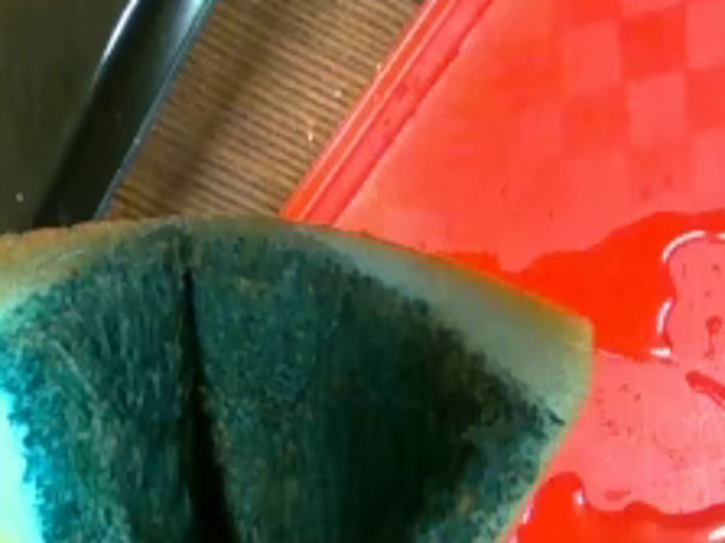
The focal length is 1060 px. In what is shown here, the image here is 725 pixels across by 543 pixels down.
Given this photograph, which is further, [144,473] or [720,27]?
[720,27]

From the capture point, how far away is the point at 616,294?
0.226 meters

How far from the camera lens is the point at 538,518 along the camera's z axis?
23.8 cm

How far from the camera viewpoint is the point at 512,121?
211mm

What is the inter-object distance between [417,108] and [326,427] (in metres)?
0.125

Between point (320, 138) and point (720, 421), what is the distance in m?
0.109

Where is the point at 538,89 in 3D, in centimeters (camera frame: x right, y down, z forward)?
(3.3, -3.4, 21.0)

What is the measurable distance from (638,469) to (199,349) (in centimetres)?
17.0

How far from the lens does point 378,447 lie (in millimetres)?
91

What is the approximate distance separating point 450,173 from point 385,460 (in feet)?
0.419

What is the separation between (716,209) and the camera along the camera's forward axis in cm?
22.5

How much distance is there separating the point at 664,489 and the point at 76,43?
158mm

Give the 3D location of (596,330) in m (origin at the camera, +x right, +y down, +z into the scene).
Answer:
(0.048, 0.013, 0.228)

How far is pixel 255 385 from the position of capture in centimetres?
9.1

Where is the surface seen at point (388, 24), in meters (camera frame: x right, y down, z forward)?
(0.004, -0.046, 0.203)

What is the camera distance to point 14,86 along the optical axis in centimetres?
19.1

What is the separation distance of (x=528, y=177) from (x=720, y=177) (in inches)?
1.54

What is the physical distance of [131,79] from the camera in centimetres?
19.1

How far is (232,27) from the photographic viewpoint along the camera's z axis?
197mm
